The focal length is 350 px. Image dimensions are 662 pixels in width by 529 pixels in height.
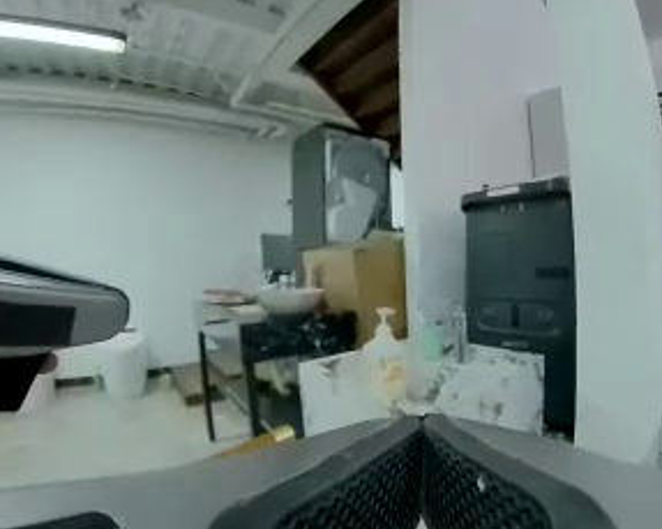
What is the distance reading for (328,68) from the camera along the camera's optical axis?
104.24 inches

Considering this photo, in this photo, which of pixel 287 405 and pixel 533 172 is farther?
pixel 533 172

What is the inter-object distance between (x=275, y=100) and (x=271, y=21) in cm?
108.0

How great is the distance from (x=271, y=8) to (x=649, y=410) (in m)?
2.99

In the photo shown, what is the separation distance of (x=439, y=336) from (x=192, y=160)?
336.8cm

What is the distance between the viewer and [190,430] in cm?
223.8

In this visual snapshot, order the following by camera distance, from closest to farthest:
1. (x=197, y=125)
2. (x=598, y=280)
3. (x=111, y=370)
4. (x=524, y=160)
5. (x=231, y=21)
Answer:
1. (x=598, y=280)
2. (x=524, y=160)
3. (x=231, y=21)
4. (x=111, y=370)
5. (x=197, y=125)

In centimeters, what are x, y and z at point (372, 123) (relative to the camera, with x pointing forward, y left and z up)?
(300.7, -33.9, 127.5)

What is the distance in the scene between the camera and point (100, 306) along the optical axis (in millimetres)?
164

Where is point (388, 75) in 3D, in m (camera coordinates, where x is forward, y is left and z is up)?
(2.495, -0.397, 1.485)

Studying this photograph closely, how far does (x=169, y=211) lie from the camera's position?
11.310ft

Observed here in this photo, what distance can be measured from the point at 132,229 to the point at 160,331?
98.7 cm

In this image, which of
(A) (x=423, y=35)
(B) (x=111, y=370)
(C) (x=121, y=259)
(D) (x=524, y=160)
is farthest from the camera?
(C) (x=121, y=259)

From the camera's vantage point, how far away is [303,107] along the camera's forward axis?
3.40 metres

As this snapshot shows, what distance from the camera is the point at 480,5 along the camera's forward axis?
5.688 feet

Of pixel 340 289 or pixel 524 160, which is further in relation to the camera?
pixel 524 160

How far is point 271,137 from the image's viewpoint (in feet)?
12.86

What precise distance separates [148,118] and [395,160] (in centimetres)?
247.0

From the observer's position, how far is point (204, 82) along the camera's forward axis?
10.651ft

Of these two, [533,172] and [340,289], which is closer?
[340,289]

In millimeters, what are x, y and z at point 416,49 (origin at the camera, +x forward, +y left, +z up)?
(1429, -356, 1007)

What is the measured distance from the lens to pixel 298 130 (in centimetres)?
381.0

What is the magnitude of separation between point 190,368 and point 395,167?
2.77m
